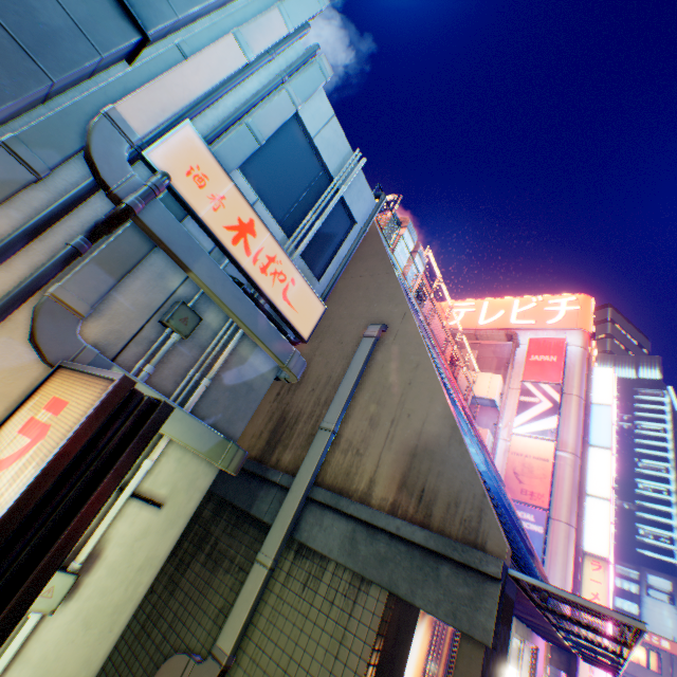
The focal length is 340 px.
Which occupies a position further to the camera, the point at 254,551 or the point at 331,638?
the point at 254,551

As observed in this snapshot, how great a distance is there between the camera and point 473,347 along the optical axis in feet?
105

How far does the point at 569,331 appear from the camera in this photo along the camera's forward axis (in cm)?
2819

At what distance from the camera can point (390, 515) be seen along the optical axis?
4477 mm

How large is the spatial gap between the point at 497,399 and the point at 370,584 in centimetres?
2425

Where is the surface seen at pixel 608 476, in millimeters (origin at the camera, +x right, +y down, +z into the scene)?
(17740, 9061, 22219)

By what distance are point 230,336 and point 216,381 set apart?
1.90ft

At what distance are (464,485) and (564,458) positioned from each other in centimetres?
2347

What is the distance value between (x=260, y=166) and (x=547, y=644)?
21.7 m

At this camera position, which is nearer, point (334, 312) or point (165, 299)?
point (165, 299)

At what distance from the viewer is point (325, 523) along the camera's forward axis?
16.2 feet

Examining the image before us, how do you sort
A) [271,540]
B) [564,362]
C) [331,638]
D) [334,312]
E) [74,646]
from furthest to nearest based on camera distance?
[564,362]
[334,312]
[271,540]
[331,638]
[74,646]

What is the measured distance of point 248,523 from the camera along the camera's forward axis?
18.5 ft

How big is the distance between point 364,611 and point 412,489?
1.51 m

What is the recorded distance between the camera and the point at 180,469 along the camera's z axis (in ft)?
12.6

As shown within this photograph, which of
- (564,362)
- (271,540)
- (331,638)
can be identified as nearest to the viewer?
(331,638)

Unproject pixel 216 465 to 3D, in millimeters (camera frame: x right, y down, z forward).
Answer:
(-1511, 1577, 4188)

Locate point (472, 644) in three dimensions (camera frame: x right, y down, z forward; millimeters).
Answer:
(1403, 3211, 3549)

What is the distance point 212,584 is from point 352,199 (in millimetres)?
6834

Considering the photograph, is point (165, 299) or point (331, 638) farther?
point (331, 638)

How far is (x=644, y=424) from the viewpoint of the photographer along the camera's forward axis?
65.9 metres

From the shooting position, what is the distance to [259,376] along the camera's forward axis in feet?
15.4

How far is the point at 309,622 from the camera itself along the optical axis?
13.9 feet
